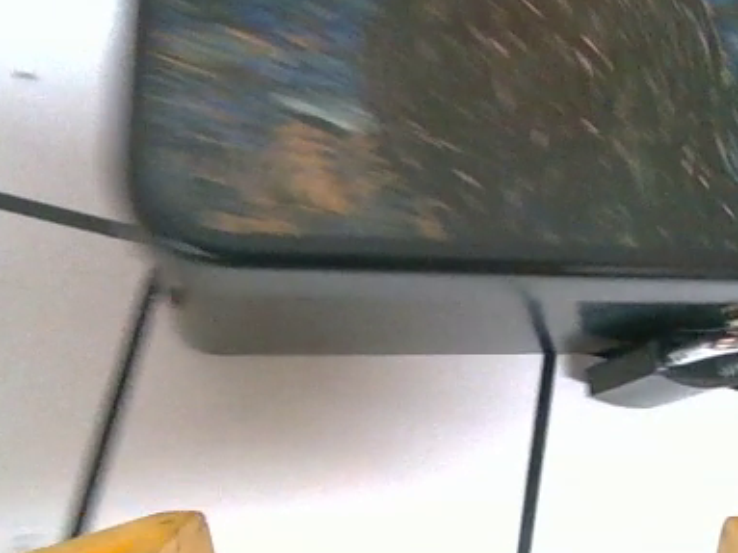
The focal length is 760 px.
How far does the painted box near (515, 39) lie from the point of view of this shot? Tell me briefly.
Estimated at 0.117 m.

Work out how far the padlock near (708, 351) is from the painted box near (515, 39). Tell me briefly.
roughly 0.080 m

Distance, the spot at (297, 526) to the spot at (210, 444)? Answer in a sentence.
It's about 0.027 m.

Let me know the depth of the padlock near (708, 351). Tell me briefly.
0.153 m, roughly.

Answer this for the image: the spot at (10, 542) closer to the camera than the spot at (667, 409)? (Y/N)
Y.

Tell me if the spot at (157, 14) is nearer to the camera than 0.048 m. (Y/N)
N.

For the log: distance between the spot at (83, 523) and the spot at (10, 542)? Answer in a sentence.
It comes to 0.014 m.

